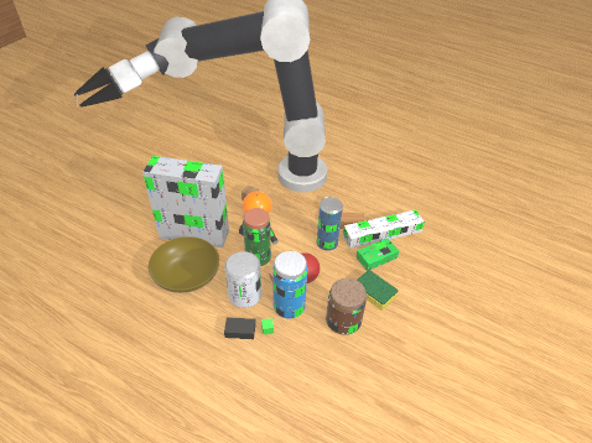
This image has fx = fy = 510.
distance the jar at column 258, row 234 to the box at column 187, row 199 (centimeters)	17.7
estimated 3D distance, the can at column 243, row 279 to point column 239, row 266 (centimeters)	3.1
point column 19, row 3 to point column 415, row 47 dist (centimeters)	161.9
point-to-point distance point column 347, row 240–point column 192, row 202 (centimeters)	38.1
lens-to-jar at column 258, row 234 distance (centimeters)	110.2
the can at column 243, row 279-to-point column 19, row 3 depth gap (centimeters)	111.2
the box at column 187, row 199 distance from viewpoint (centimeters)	112.9
